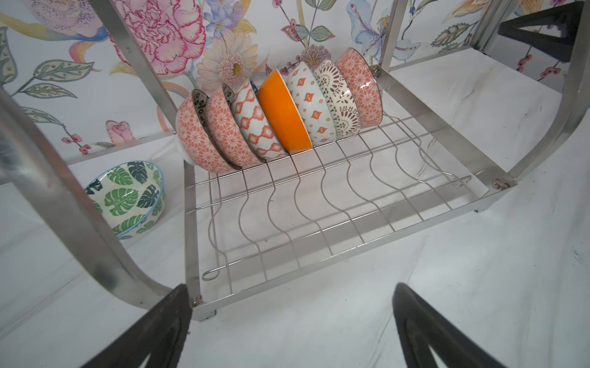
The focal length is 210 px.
How far am I from the green leaf bowl at column 127, row 197, measured at the fingertips? Give it in mm. 356 millimetres
How far am I from the orange bowl at column 284, row 111, measured at the fingertips? Give it in mm. 204 millimetres
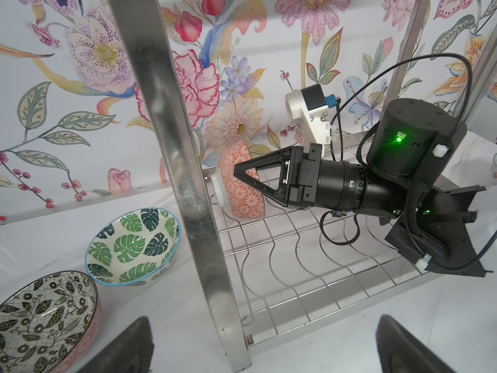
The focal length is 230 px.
How far am I from the bowl at column 245, row 202, measured at the fingertips? Give it in mm. 214 millimetres
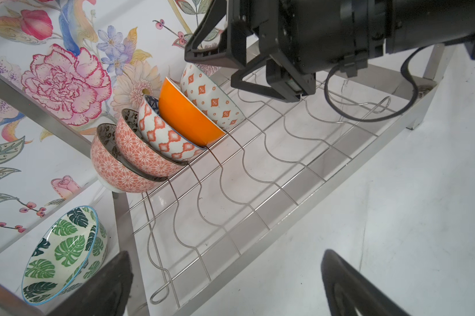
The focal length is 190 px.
How far am I from the plain orange bowl at column 187, row 115, measured at the fingertips? Give it in mm. 180 millimetres
